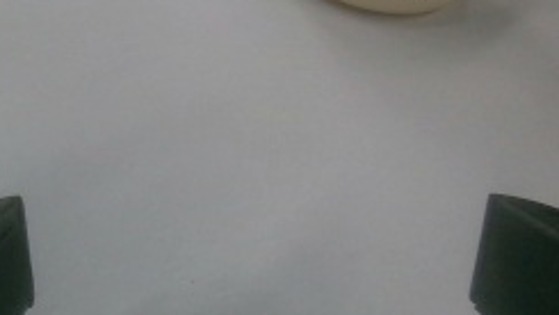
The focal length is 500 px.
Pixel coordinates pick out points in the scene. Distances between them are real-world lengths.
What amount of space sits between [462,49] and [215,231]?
0.153 meters

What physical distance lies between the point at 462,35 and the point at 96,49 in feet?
0.548

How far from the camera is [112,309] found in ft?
0.423

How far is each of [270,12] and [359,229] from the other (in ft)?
0.379

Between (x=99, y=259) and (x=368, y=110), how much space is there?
118mm

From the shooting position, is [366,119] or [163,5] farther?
[163,5]

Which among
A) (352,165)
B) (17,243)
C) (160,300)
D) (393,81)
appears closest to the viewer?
(17,243)

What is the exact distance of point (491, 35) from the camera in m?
0.255

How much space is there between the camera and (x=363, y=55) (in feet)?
0.736

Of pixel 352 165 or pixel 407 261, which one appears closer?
pixel 407 261

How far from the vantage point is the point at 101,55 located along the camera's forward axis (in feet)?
0.626

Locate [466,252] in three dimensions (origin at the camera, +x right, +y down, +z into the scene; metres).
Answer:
(0.059, 0.031, 0.168)

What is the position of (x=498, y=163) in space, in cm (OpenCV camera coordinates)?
(8.0, 0.3, 19.8)

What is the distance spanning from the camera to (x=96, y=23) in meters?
0.203

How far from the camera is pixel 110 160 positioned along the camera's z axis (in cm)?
16.0

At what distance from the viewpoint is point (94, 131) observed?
0.167m

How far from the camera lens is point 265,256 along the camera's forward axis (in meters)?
0.150

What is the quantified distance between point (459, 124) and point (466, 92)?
0.069 ft

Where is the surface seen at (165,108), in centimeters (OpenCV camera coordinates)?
(-4.2, -1.8, 18.0)

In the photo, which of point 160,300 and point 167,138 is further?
point 167,138

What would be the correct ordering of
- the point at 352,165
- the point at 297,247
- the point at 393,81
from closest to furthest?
the point at 297,247
the point at 352,165
the point at 393,81

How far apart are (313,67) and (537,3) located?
143mm

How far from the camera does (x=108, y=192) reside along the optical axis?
15.2 centimetres
